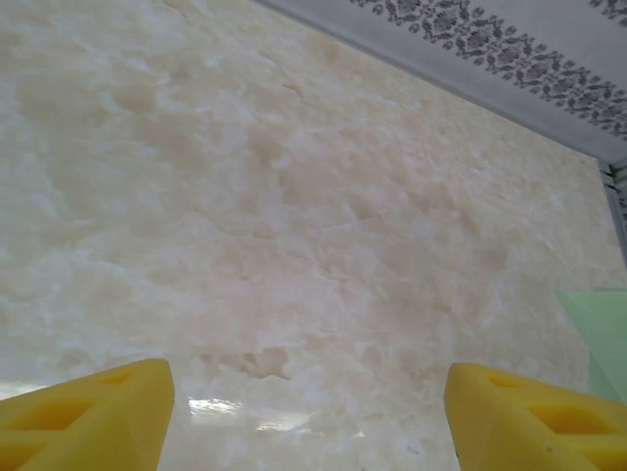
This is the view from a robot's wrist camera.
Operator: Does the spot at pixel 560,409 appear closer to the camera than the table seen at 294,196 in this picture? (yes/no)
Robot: Yes
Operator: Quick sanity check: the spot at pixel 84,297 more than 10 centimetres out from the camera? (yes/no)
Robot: Yes
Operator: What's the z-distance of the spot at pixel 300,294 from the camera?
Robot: 36.7 centimetres
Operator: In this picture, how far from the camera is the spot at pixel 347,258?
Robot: 40.3 centimetres
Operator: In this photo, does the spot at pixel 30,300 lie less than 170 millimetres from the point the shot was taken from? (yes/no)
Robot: No
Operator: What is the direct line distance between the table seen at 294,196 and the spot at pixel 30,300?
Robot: 24.3 centimetres
